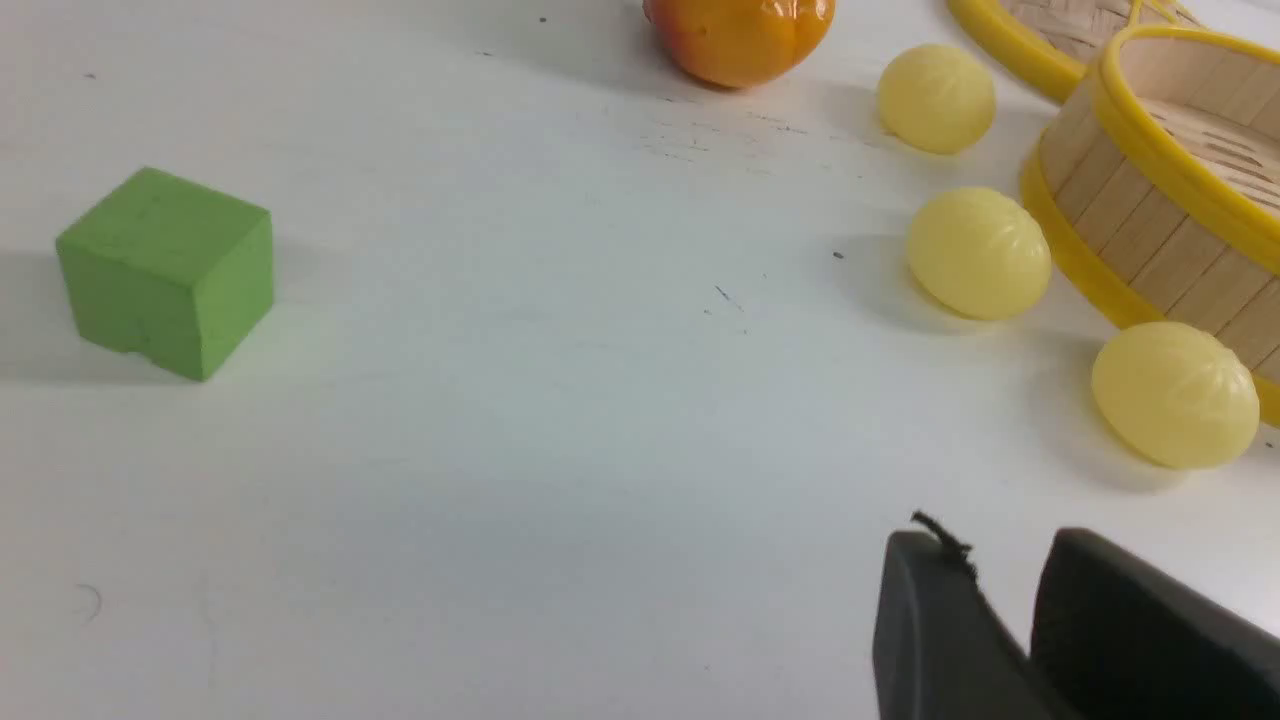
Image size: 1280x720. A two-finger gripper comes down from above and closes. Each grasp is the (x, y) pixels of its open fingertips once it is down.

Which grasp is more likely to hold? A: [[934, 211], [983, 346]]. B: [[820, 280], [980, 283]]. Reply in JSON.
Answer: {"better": "A", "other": "finger_hits_object"}

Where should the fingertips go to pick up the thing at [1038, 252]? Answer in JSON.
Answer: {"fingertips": [[878, 221], [1054, 330]]}

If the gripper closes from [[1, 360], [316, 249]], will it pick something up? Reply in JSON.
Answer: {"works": true}

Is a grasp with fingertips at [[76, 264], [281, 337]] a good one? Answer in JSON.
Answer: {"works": true}

